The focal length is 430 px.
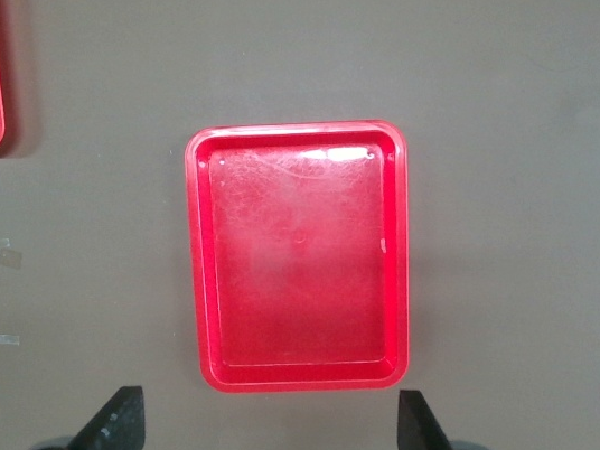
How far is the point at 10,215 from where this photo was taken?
0.565 meters

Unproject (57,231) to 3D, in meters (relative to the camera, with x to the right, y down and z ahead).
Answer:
(-0.317, 0.008, 0.565)

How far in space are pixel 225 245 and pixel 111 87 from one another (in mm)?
243

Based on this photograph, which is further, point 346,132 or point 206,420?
point 206,420

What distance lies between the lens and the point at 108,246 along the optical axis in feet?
1.854

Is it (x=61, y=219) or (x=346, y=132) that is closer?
(x=346, y=132)

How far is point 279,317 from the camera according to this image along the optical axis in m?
0.564

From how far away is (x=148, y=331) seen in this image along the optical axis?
0.573 meters

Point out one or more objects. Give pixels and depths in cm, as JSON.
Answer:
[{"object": "plain red tray", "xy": [197, 262], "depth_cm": 53.3}]

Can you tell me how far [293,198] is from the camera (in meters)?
0.551

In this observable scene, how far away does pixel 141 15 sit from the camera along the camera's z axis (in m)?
0.538

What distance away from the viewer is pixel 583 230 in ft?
1.782

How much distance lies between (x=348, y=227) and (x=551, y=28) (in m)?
0.342

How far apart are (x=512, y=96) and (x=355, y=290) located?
0.308m

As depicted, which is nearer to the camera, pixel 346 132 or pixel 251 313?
pixel 346 132

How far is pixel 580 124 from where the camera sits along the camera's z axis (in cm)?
53.2

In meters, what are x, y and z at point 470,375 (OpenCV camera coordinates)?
(0.227, 0.200, 0.564)

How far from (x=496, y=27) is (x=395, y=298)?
0.351 meters
